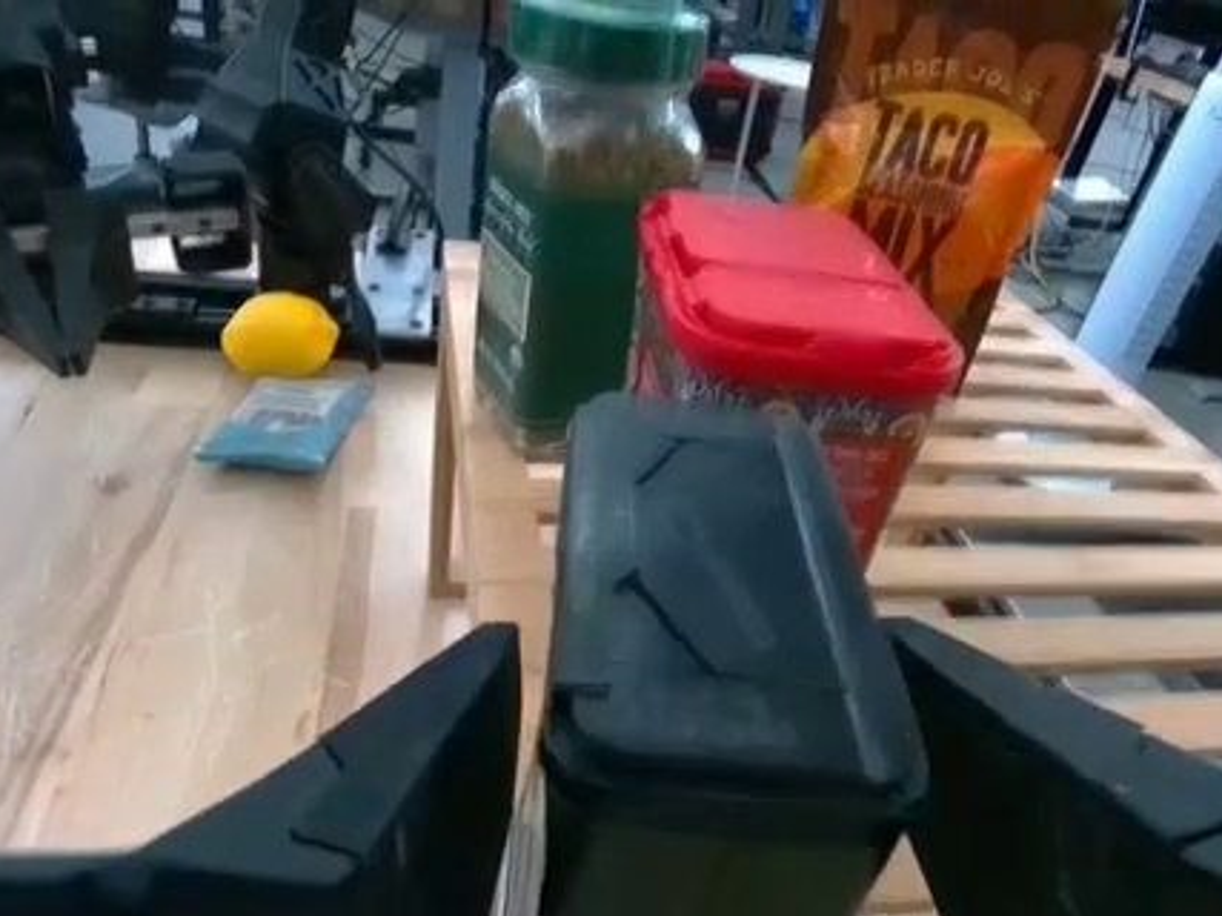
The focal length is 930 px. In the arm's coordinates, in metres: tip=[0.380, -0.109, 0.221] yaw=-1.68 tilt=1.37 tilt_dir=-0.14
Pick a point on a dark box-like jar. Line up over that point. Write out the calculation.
Dark box-like jar: at (728, 659)
Going straight down, the gripper lands at: (702, 677)
Gap right in the picture: about -0.004 m
Gap up in the picture: about -0.019 m
Picture right, in the arm's axes = (cos(yaw), sin(yaw)) = (cos(-1.68), sin(-1.68)) = (-0.109, -0.994)
Picture up, in the arm's axes = (-sin(yaw), cos(yaw)) = (0.994, -0.109)
Move = gap right * picture right + gap up * picture up = -0.004 * (-0.109, -0.994) + (-0.019) * (0.994, -0.109) = (-0.018, 0.006) m
Goal = tip + move = (0.380, -0.109) + (-0.018, 0.006) = (0.362, -0.103) m
Length of the move = sqrt((-0.018)^2 + 0.006^2) = 0.019 m
Lined up already (within 0.02 m)? 0.019 < 0.02, so yes
